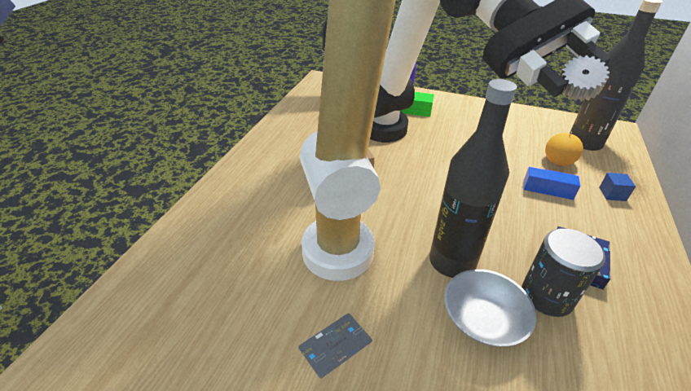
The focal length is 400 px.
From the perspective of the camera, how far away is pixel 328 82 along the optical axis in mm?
443

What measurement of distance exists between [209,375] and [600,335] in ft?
1.711

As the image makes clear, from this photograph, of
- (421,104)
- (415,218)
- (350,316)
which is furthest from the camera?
(421,104)

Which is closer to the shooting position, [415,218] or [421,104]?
[415,218]

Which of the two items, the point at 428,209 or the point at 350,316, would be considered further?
the point at 428,209

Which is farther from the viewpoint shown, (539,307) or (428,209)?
(428,209)

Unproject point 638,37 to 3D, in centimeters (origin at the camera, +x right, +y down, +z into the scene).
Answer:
(54.9, -29.7, 75.3)

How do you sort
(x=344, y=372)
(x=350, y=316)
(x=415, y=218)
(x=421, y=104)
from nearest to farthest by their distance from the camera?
1. (x=344, y=372)
2. (x=350, y=316)
3. (x=415, y=218)
4. (x=421, y=104)

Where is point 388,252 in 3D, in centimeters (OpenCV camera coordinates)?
(7.0, 9.3, 66.0)

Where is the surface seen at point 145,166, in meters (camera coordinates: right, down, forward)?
(-1.067, -0.154, 2.144)

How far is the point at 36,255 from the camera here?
167.1 centimetres

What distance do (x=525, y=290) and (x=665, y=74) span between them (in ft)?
2.241

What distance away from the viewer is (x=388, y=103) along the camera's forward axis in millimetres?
845

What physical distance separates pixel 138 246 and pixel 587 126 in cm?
91.8

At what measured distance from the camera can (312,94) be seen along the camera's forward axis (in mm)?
1082

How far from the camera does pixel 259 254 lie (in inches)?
25.68

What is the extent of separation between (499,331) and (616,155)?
0.576 m

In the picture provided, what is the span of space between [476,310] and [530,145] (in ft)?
1.608

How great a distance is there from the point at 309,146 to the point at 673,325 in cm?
56.7

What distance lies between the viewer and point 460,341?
541 millimetres

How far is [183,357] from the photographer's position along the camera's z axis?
0.519 metres

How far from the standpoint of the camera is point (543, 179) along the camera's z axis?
757 millimetres

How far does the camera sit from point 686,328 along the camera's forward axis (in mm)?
560
